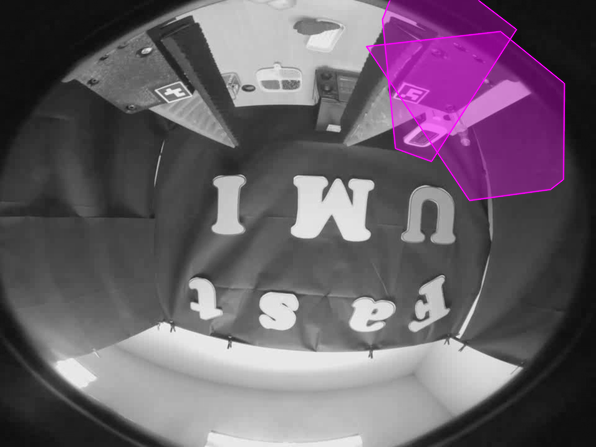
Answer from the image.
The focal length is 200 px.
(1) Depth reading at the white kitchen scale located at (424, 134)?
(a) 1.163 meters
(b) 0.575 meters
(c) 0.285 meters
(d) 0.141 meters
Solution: (b)
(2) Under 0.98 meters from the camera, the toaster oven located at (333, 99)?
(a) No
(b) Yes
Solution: (b)
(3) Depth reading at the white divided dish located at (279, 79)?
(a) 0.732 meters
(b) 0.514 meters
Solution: (b)
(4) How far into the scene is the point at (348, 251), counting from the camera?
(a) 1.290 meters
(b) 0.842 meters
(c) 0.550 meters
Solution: (b)
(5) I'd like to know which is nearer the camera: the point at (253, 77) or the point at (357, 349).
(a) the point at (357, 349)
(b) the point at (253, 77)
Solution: (b)
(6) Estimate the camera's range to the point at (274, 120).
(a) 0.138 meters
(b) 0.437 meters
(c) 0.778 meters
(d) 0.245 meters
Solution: (c)
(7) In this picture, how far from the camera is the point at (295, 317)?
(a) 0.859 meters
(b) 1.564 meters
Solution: (a)
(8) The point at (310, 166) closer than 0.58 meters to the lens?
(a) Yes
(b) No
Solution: (b)
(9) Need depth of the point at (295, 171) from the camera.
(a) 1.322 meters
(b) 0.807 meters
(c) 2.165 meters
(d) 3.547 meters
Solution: (b)
